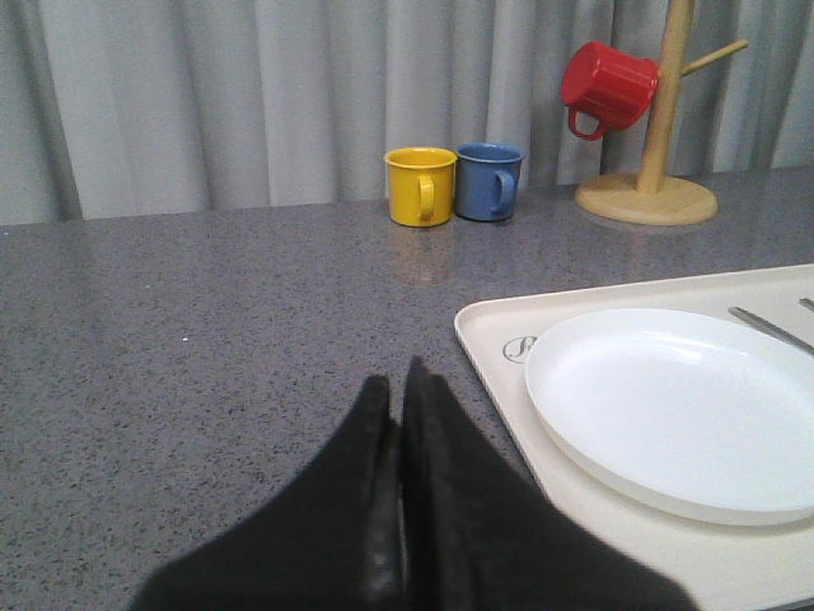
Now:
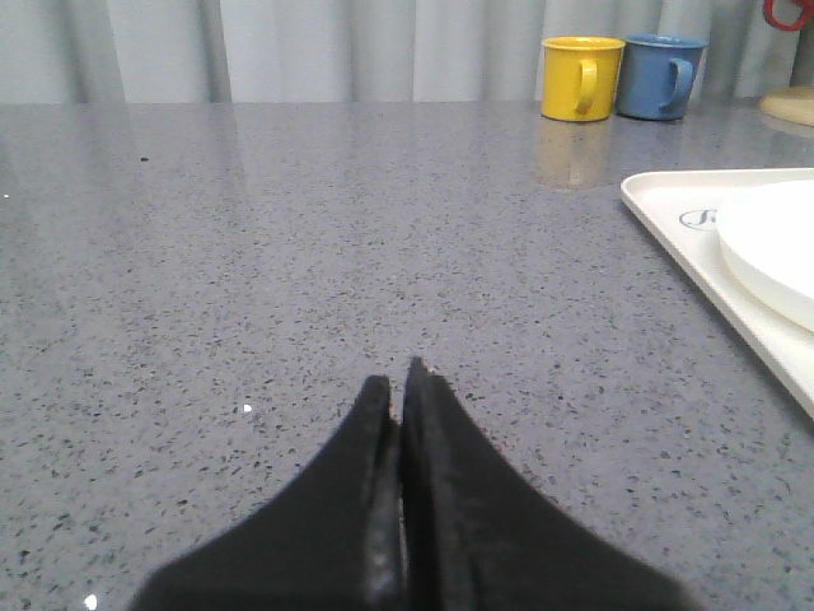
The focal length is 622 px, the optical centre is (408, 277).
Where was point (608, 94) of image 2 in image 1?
[447, 202]
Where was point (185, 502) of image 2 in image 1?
out of view
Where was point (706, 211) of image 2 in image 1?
[525, 339]
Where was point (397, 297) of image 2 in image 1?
[257, 482]
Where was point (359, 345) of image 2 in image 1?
hidden
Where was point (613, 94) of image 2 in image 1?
[451, 200]
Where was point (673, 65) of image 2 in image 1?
[497, 178]
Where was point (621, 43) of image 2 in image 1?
[453, 158]
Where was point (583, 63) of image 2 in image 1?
[420, 179]
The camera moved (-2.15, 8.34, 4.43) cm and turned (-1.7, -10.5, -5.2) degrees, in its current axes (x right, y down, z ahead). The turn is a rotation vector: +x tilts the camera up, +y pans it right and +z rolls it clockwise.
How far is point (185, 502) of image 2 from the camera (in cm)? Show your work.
Match in image 1: out of view, so can't triangulate
Estimated depth ≈ 18.8 cm
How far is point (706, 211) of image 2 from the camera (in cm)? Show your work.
Match in image 1: (525, 339)
Lens distortion: small
Corrected for the turn = (525, 339) rotated by (1.7, 10.5, 5.2) degrees = (642, 339)
Parallax in y = 339 - 211 = 128 px
Pixels from centre = 339 - 277 = 62 px
Depth = (focal length × move down - pixels from centre × move ahead) / parallax = (622 × 8.34 - 62 × 4.43) / 128 = (5187.48 - 274.66) / 128 = 4912.82 / 128 = 38.4 cm
